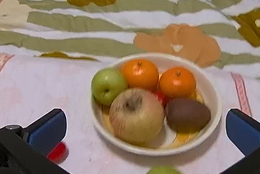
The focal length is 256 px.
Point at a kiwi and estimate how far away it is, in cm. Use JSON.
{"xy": [188, 114], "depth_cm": 34.3}
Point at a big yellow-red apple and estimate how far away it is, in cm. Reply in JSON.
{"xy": [136, 116], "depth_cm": 30.6}
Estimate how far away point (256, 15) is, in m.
0.953
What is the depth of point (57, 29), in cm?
88.8
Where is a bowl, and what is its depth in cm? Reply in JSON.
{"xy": [212, 126], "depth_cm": 32.9}
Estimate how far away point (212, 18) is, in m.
0.898
